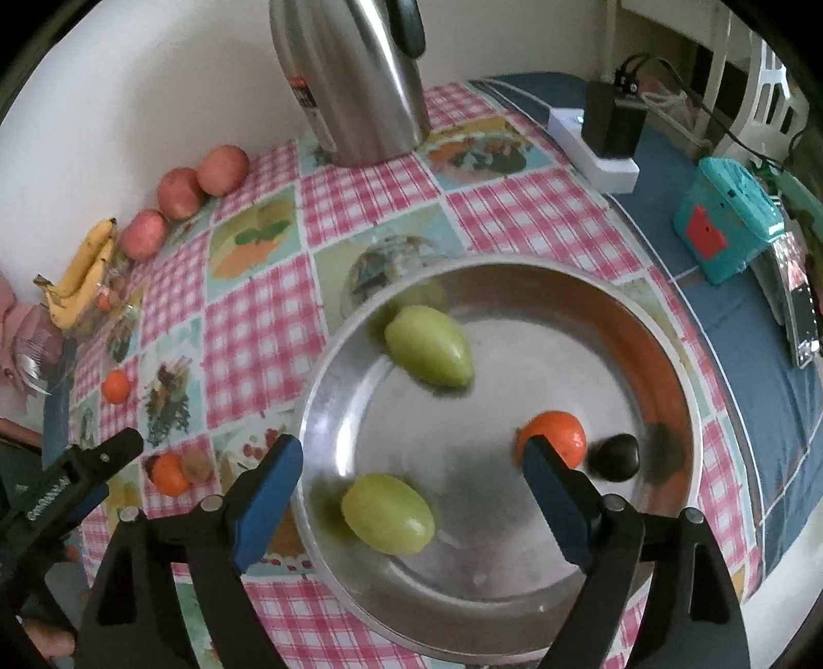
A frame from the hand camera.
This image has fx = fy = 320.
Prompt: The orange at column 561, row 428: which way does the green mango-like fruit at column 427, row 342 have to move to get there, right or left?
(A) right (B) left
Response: (A)

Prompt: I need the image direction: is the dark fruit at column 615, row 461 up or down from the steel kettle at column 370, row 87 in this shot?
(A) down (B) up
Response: (A)

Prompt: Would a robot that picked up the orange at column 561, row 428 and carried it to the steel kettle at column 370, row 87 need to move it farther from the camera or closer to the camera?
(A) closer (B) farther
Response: (B)

